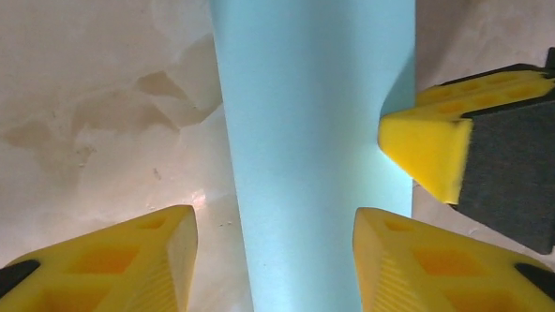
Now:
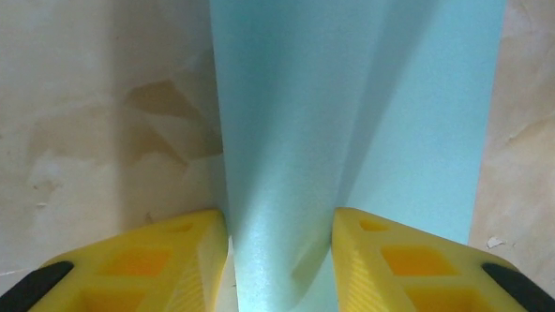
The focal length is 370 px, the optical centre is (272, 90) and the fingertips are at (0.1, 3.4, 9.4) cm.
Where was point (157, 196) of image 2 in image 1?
[161, 156]
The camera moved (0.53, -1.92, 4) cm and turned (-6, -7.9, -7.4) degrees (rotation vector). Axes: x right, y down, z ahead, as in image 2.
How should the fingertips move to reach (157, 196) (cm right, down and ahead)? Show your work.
Same point in image 1: (161, 156)
Lens distortion: small
Corrected for the turn = (161, 156) rotated by (6, 7.9, 7.4) degrees = (211, 104)
Parallax in y = 104 - 196 = -92 px
Pixels from centre = 104 - 90 = 14 px
Depth = (focal length * move down - pixels from centre * move ahead) / parallax = (370 * (-1.92) - 14 * 4) / (-92) = (-710.4 - 56) / (-92) = -766.4 / (-92) = 8.3 cm
Right of the camera = (x - centre x) * depth / focal length = (157 - 272) * 8.3 / 370 = -2.6 cm
Down from the camera = (y - centre y) * depth / focal length = (196 - 90) * 8.3 / 370 = 2.4 cm
Offset = (right, down, depth) - fingertips = (-2.6, 2.4, 8.3) - (0.1, 3.4, 9.4) = (-2.7, -1.0, -1.1) cm
Between the fingers? maybe
